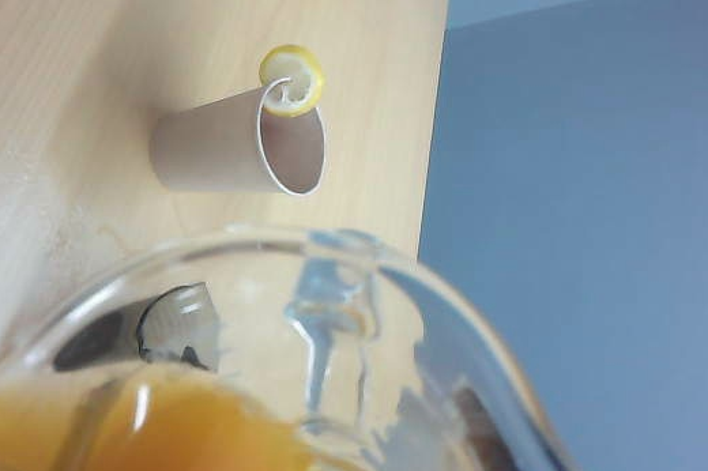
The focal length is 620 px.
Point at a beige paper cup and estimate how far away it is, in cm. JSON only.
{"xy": [226, 144], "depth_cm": 35.7}
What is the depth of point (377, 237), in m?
0.690
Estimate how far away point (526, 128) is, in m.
2.152
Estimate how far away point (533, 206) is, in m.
1.956
